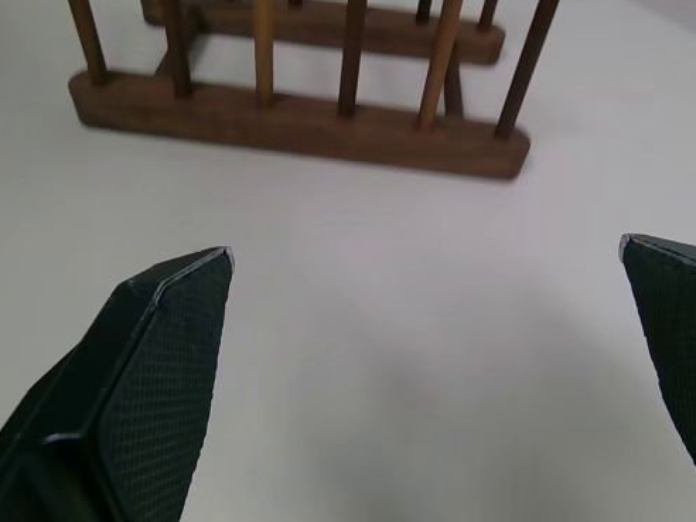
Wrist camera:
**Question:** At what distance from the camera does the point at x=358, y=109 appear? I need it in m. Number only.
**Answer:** 0.253

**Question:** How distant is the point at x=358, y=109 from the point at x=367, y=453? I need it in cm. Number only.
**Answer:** 15.3

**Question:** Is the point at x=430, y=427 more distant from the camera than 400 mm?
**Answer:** Nope

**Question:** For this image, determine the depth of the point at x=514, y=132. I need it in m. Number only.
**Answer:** 0.250

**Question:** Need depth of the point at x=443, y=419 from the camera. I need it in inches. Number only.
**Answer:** 6.7

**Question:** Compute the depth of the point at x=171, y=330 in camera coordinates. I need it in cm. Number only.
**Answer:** 7.6

